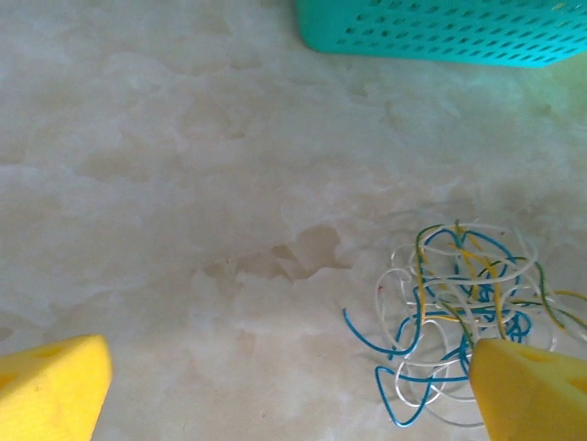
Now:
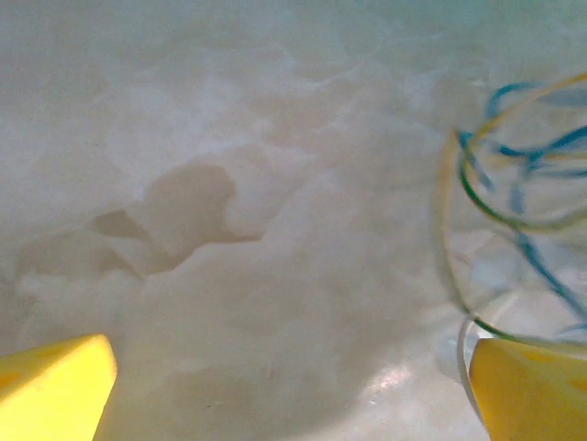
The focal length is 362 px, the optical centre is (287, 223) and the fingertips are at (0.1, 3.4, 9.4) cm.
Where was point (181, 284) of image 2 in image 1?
[310, 287]
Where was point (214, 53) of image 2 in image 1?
[333, 169]
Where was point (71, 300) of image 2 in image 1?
[259, 287]
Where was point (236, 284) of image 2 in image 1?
[337, 290]
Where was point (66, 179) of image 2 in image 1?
[262, 226]
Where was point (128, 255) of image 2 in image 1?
[286, 268]
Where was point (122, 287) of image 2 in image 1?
[282, 284]
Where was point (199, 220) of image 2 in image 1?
[321, 254]
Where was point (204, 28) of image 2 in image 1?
[329, 157]
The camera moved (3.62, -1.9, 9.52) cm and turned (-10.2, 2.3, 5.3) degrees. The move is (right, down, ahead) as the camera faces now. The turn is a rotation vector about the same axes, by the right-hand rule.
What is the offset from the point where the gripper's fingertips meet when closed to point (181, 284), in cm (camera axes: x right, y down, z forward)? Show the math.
In image 1: (310, 287)
Lens distortion: small
Without the rotation = (310, 287) rotated by (10.2, -2.3, -5.3) degrees = (298, 220)
Parallax in x = 298 − 181 = 117 px
Pixels from centre = 298 − 287 = 11 px
Depth = (focal length × move right − pixels from centre × move ahead) / parallax = (362 × 3.62 − 11 × 9.52) / 117 = (1310.44 − 104.72) / 117 = 1205.72 / 117 = 10.3 cm
Right of the camera = (x − centre x) × depth / focal length = (181 − 287) × 10.3 / 362 = -3.0 cm
Down from the camera = (y − centre y) × depth / focal length = (284 − 223) × 10.3 / 362 = 1.7 cm
From the fingertips = (right, down, depth) − fingertips = (-3.0, 1.7, 10.3) − (0.1, 3.4, 9.4) = (-3.1, -1.7, 0.9) cm
If I closed now, would that point be between the fingertips? no
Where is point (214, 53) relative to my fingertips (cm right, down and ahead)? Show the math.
In image 1: (333, 169)
Lens distortion: small
Without the rotation = (333, 169) rotated by (10.2, -2.3, -5.3) degrees = (312, 97)
Parallax in x = 312 − 214 = 98 px
Pixels from centre = 312 − 287 = 25 px
Depth = (focal length × move right − pixels from centre × move ahead) / parallax = (362 × 3.62 − 25 × 9.52) / 98 = (1310.44 − 238) / 98 = 1072.44 / 98 = 10.9 cm
Right of the camera = (x − centre x) × depth / focal length = (214 − 287) × 10.9 / 362 = -2.2 cm
Down from the camera = (y − centre y) × depth / focal length = (53 − 223) × 10.9 / 362 = -5.1 cm
From the fingertips = (right, down, depth) − fingertips = (-2.2, -5.1, 10.9) − (0.1, 3.4, 9.4) = (-2.3, -8.5, 1.5) cm
If I closed now, would that point be between the fingertips? no
